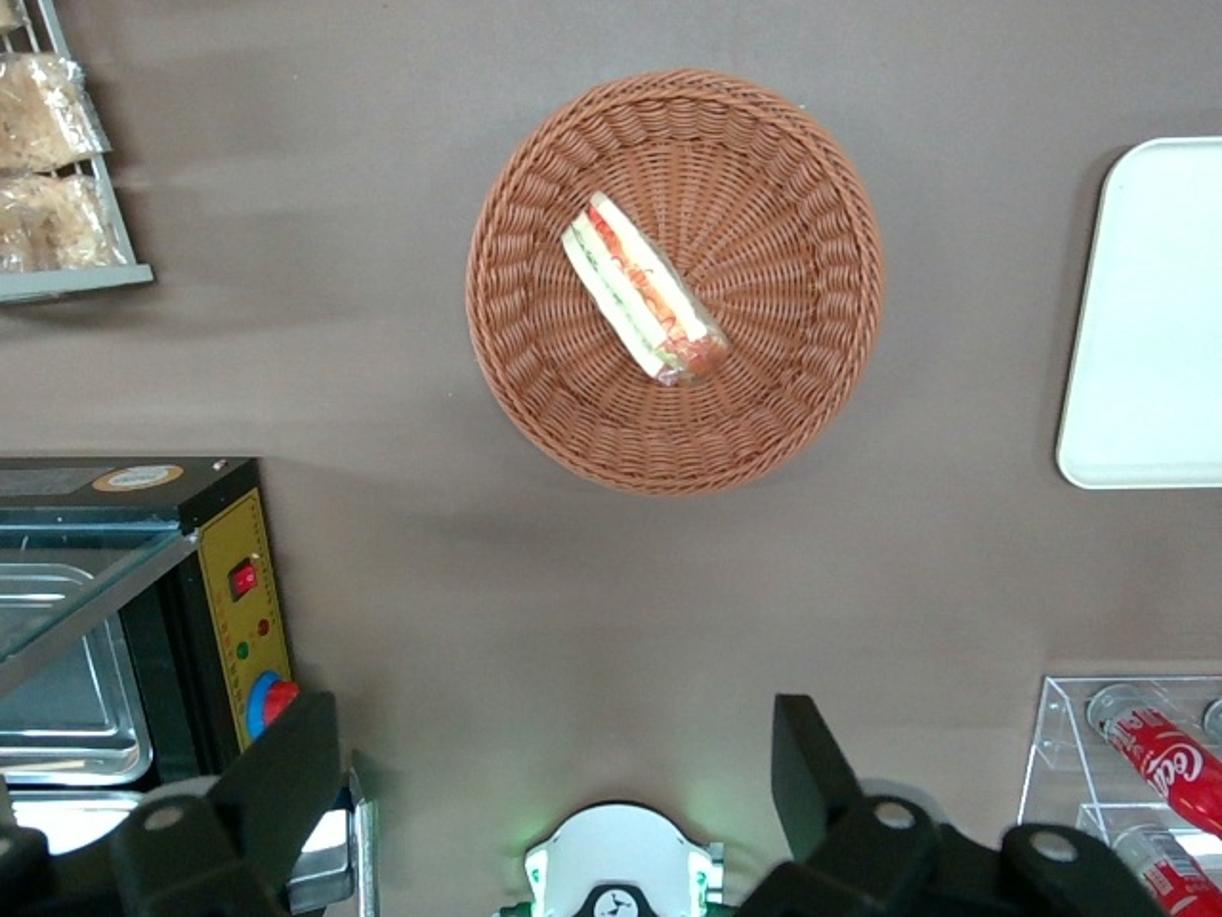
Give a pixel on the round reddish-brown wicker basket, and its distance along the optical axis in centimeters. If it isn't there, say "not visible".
x=802, y=383, 56.4 cm
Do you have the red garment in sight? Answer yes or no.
no
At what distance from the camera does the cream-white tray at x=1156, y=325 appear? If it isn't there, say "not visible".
approx. 57.1 cm
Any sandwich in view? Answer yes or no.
yes
